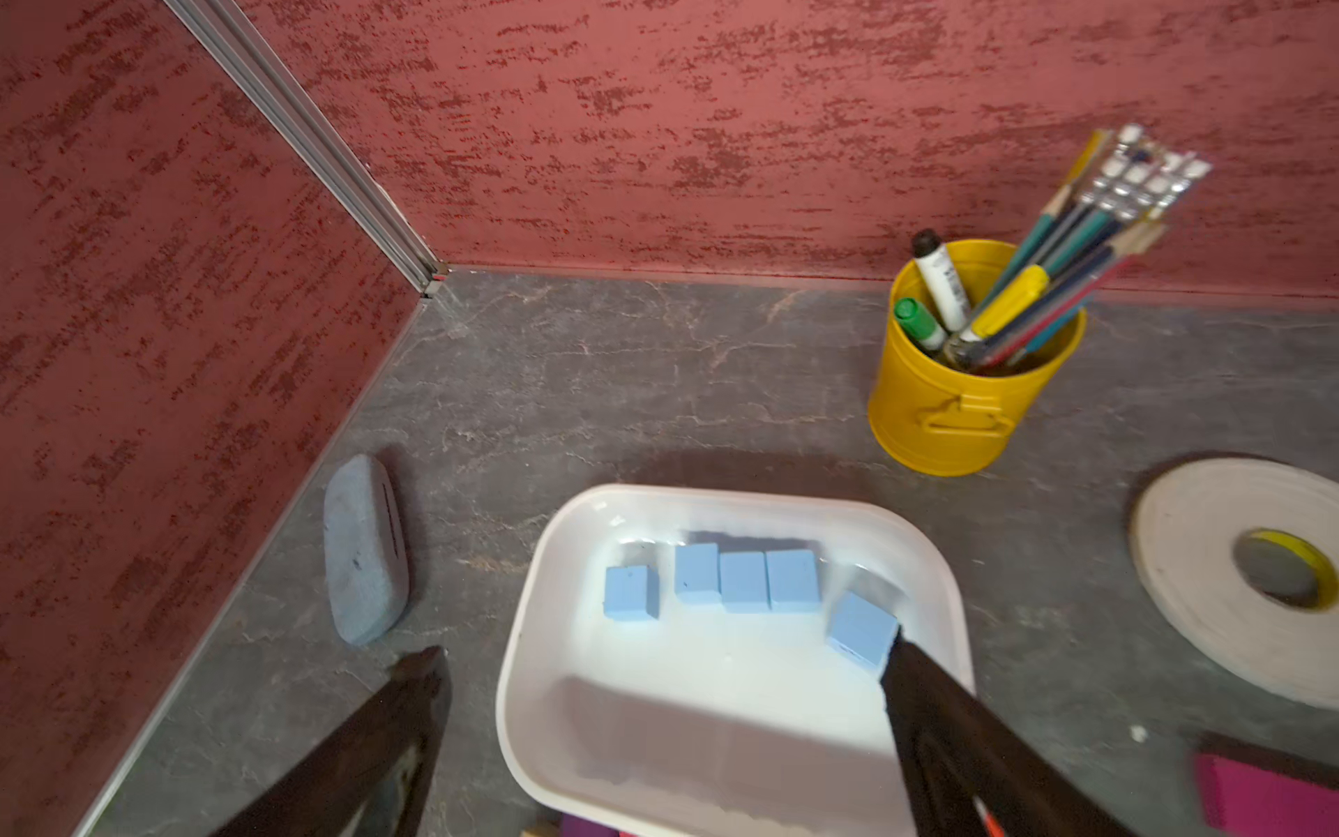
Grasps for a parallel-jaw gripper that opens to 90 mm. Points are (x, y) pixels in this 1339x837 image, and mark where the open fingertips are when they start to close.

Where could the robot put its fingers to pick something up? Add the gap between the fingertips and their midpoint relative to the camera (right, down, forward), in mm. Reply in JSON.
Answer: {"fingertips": [[623, 558], [651, 642]], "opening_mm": 59, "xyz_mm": [-17, 124, 333]}

